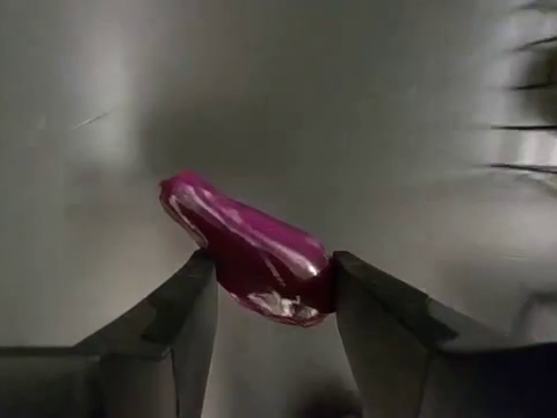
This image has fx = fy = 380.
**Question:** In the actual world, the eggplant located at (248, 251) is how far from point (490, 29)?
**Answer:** approximately 0.24 meters

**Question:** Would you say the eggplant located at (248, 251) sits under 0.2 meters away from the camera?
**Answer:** yep

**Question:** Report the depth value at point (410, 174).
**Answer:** approximately 0.25 meters

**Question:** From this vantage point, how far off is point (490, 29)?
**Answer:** approximately 0.25 meters

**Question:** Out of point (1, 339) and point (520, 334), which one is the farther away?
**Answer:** point (520, 334)

